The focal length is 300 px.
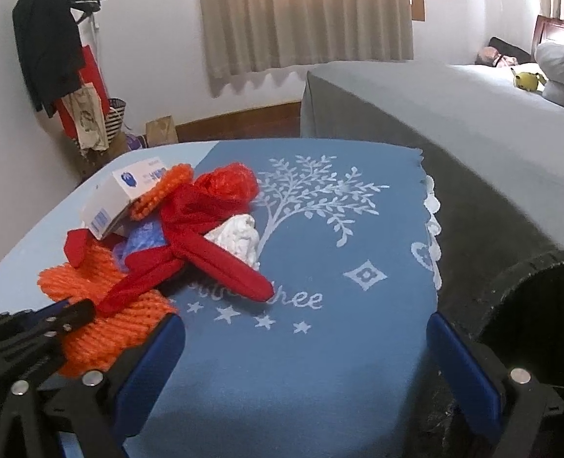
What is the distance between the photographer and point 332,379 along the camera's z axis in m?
0.164

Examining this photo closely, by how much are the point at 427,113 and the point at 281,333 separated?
744mm

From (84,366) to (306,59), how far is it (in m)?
2.201

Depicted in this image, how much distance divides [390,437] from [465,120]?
0.751m

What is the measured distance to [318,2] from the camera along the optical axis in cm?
164.0

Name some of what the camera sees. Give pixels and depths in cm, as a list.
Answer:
- grey bed [499, 129]: 55.9 cm

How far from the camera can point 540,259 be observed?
17.7cm

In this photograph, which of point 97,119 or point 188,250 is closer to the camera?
point 188,250

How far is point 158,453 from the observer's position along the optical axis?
5.17 inches

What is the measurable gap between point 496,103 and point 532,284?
93.0 cm

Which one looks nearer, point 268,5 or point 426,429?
point 426,429

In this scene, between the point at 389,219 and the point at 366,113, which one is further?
the point at 366,113

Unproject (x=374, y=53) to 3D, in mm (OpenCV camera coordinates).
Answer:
(676, -1333, 1912)

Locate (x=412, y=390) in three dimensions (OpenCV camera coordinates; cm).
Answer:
(7.5, 9.6, 14.6)

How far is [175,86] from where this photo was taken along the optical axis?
6.317ft

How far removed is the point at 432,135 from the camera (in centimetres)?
61.9

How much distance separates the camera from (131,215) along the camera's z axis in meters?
0.227

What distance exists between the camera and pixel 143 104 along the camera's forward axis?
1.946 m
